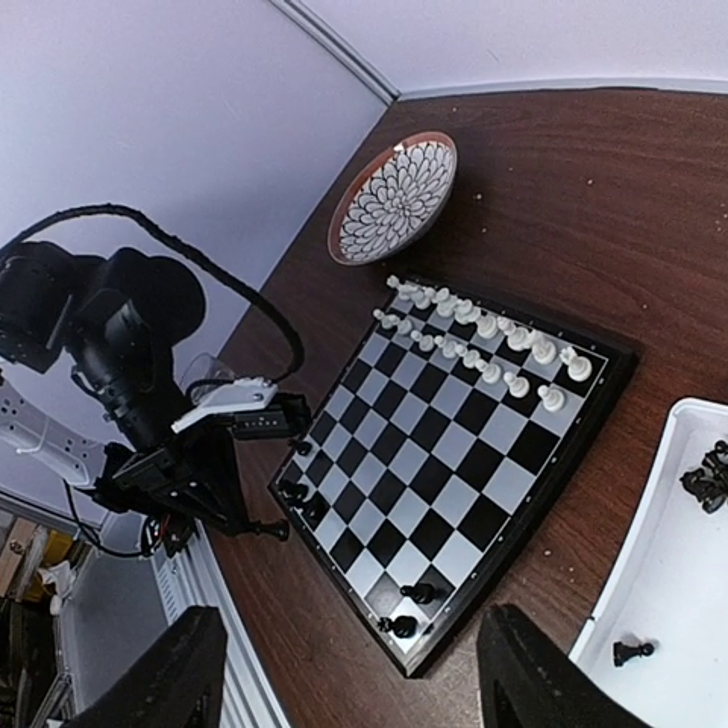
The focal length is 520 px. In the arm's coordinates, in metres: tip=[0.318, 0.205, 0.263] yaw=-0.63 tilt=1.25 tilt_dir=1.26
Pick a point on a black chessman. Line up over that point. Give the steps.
Black chessman: at (624, 652)
Going straight down, the gripper lands at: (644, 655)
Error right in the image ≈ -0.011 m
Error up in the image ≈ 0.005 m
Image right, in the arm's axes = (cos(yaw), sin(yaw)) = (cos(-0.63), sin(-0.63)) = (0.808, -0.589)
Image up, in the arm's axes = (-sin(yaw), cos(yaw)) = (0.589, 0.808)
Move = error right · image right + error up · image up = -0.011 · (0.808, -0.589) + 0.005 · (0.589, 0.808) = (-0.006, 0.011) m
Target = tip + move = (0.318, 0.205) + (-0.006, 0.011) = (0.312, 0.216) m
Length of the move = √((-0.006)² + 0.011²) = 0.013 m
Already lined up (within 0.02 m)? 0.013 < 0.02, so yes
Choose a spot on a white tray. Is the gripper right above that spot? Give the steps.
White tray: at (701, 584)
Going straight down, the gripper lands at: (644, 655)
Error right in the image ≈ 0.043 m
Error up in the image ≈ 0.030 m
Image right, in the arm's axes = (cos(yaw), sin(yaw)) = (cos(-0.63), sin(-0.63)) = (0.808, -0.589)
Image up, in the arm's axes = (-sin(yaw), cos(yaw)) = (0.589, 0.808)
Move = error right · image right + error up · image up = 0.043 · (0.808, -0.589) + 0.030 · (0.589, 0.808) = (0.052, -0.001) m
Target = tip + move = (0.318, 0.205) + (0.052, -0.001) = (0.370, 0.204) m
Length of the move = √(0.052² + (-0.001)²) = 0.052 m
Lined up (within 0.02 m)? 0.052 ≥ 0.02, so no
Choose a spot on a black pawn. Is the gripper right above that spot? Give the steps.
Black pawn: at (420, 592)
Going straight down, the gripper lands at: (644, 655)
Error right in the image ≈ -0.145 m
Error up in the image ≈ 0.078 m
Image right, in the arm's axes = (cos(yaw), sin(yaw)) = (cos(-0.63), sin(-0.63)) = (0.808, -0.589)
Image up, in the arm's axes = (-sin(yaw), cos(yaw)) = (0.589, 0.808)
Move = error right · image right + error up · image up = -0.145 · (0.808, -0.589) + 0.078 · (0.589, 0.808) = (-0.071, 0.148) m
Target = tip + move = (0.318, 0.205) + (-0.071, 0.148) = (0.247, 0.353) m
Length of the move = √((-0.071)² + 0.148²) = 0.164 m
Lined up (within 0.02 m)? 0.164 ≥ 0.02, so no
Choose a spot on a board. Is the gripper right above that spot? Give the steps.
Board: at (431, 470)
Going straight down, the gripper lands at: (644, 655)
Error right in the image ≈ -0.127 m
Error up in the image ≈ 0.175 m
Image right, in the arm's axes = (cos(yaw), sin(yaw)) = (cos(-0.63), sin(-0.63)) = (0.808, -0.589)
Image up, in the arm's axes = (-sin(yaw), cos(yaw)) = (0.589, 0.808)
Move = error right · image right + error up · image up = -0.127 · (0.808, -0.589) + 0.175 · (0.589, 0.808) = (0.000, 0.216) m
Target = tip + move = (0.318, 0.205) + (0.000, 0.216) = (0.318, 0.421) m
Length of the move = √(0.000² + 0.216²) = 0.216 m
Lined up (within 0.02 m)? 0.216 ≥ 0.02, so no
